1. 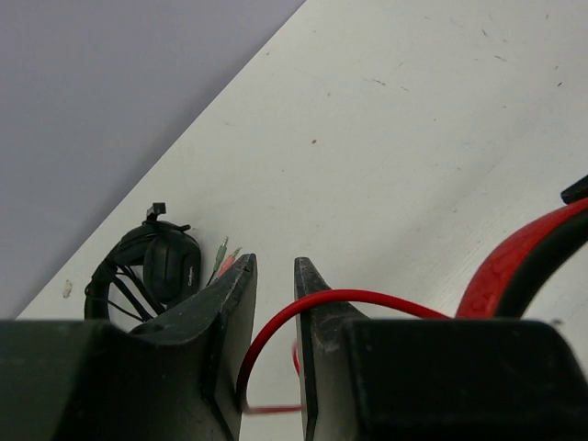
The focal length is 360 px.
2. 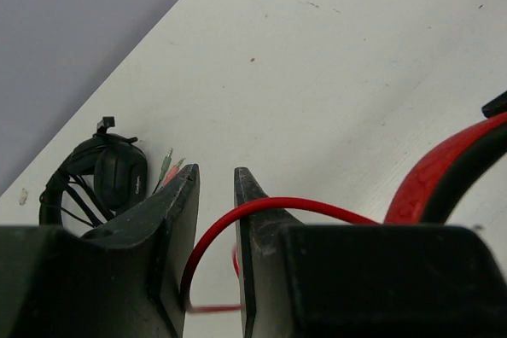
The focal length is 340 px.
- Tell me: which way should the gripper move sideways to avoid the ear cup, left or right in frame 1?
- right
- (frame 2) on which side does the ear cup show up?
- left
